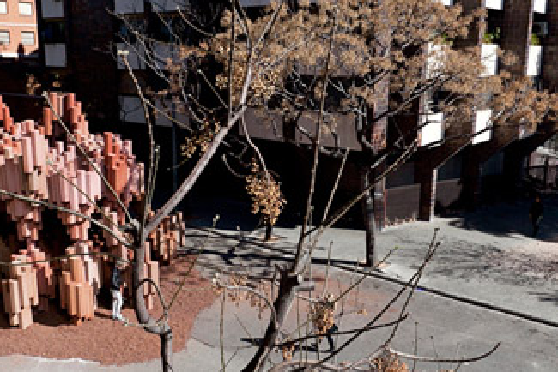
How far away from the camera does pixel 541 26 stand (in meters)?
23.8

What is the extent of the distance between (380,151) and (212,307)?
656cm

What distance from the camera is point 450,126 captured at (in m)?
20.0

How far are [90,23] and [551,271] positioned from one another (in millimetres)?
21285

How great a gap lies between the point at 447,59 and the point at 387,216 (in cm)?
695

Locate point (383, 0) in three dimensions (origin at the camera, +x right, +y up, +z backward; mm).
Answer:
(2708, 4793, -14935)

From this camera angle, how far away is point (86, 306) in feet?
41.6

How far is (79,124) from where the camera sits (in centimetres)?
1521

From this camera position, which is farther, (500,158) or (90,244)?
(500,158)

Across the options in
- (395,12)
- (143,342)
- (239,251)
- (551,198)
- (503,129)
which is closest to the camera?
(143,342)

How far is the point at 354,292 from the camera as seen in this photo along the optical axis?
570 inches

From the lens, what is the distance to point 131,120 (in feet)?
84.5

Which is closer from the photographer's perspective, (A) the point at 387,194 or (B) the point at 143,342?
(B) the point at 143,342

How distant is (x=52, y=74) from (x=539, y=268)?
2309 centimetres

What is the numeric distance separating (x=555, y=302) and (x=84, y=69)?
71.6ft

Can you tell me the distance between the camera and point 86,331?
40.2ft

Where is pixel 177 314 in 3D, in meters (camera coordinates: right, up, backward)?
(-2.28, -2.90, -13.20)

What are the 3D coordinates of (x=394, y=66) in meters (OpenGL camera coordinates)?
(2.88, 3.01, -14.50)

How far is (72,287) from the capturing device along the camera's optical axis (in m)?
12.4

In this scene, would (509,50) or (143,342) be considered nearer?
(143,342)

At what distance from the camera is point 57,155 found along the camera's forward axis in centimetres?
1242

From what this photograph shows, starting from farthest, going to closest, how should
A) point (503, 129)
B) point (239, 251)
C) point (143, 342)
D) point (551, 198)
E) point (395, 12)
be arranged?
point (551, 198) > point (503, 129) > point (239, 251) > point (395, 12) > point (143, 342)

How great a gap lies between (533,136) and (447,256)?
10472mm
